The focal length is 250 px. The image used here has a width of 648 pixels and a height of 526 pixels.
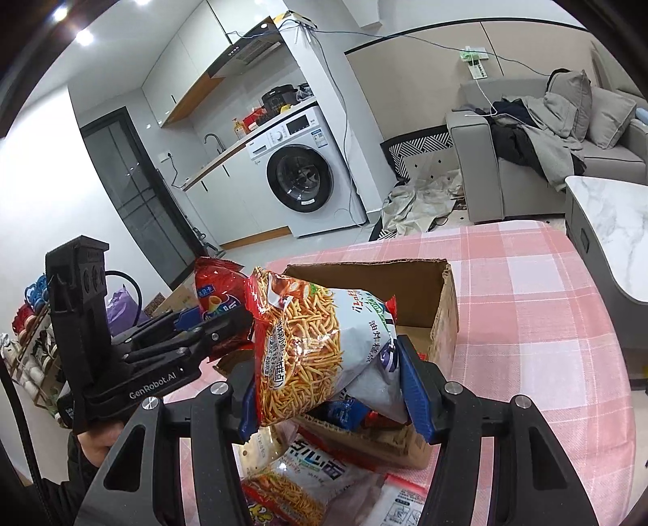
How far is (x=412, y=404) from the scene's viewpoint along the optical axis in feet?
0.276

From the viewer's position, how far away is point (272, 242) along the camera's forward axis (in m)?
2.743

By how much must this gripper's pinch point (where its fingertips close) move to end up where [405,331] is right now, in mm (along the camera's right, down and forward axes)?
(94, 34, 198)

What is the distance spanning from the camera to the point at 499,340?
25.9 cm

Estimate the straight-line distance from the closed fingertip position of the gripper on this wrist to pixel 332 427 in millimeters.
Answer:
66

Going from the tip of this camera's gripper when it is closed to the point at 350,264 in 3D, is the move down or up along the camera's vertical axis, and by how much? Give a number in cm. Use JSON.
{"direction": "up", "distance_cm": 5.7}

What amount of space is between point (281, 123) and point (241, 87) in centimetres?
123.6

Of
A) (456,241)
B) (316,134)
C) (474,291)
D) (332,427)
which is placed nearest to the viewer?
(332,427)

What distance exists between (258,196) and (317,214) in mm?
685

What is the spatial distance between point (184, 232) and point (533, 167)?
11.858ft

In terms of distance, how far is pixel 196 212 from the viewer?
9.515ft

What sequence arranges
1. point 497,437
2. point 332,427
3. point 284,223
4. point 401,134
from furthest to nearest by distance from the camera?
point 284,223 → point 401,134 → point 332,427 → point 497,437

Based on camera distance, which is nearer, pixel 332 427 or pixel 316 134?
pixel 332 427

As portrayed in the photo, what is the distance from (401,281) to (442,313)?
9.7cm

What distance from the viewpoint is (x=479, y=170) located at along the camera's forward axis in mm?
1243

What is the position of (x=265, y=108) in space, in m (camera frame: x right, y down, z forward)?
(-0.739, -1.804, 2.067)

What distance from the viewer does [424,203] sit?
6.624ft

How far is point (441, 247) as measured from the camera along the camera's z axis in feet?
1.496

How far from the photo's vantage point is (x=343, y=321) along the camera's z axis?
0.326 feet

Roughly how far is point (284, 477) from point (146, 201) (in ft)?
10.844

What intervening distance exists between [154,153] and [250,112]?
136.2 centimetres

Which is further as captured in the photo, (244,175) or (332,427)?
(244,175)

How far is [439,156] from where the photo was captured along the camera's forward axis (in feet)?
6.812

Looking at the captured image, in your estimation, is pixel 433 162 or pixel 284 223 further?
pixel 284 223

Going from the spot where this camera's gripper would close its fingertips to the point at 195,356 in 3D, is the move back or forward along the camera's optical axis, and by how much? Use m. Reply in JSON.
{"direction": "forward", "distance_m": 0.054}

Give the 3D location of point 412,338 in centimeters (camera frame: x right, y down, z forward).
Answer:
(10.2, 7.6, 31.5)

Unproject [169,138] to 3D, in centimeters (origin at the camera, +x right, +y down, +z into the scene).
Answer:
(-224.6, -191.8, 237.9)
